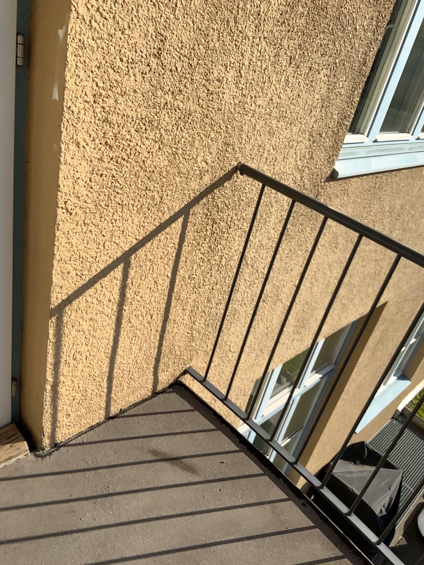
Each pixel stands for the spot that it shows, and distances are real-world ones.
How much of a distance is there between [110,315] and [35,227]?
0.41 m

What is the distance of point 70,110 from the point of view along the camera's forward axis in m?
1.12

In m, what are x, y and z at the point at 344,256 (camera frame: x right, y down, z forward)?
(0.74, -0.14, 2.67)

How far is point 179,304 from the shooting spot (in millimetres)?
1855

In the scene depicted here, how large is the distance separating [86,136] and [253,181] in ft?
2.58

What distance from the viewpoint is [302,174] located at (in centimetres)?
204

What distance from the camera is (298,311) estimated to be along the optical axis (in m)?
2.89

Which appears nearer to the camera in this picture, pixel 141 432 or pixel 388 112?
pixel 141 432

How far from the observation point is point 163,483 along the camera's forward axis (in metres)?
1.70

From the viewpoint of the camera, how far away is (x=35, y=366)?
159 centimetres

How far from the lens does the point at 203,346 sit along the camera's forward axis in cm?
216

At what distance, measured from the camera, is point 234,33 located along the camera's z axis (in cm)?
136

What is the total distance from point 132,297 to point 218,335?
679mm

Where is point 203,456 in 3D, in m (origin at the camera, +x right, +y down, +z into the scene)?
(-0.04, 0.68, 1.83)

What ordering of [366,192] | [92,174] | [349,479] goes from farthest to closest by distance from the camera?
[366,192] > [349,479] > [92,174]

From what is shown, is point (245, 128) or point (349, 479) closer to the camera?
point (245, 128)

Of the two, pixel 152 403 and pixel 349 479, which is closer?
pixel 349 479

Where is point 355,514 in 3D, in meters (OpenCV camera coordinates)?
(0.51, 0.83, 1.68)

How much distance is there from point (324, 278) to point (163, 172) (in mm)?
1517

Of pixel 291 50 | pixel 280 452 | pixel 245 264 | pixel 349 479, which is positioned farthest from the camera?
pixel 245 264

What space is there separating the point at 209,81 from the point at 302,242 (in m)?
1.12

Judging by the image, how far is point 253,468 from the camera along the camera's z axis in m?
1.83

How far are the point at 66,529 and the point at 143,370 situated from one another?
63cm
